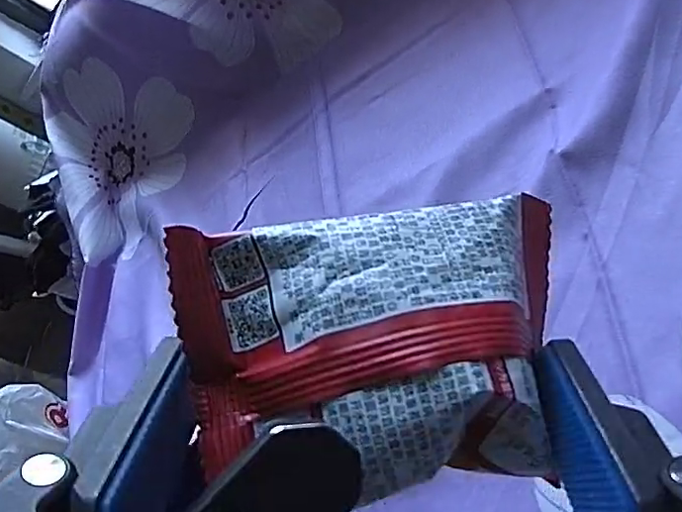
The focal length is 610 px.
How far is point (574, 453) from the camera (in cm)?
9.1
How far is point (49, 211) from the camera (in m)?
0.697
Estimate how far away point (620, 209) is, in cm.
25.8
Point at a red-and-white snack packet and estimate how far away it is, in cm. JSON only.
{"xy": [395, 329], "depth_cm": 10.2}
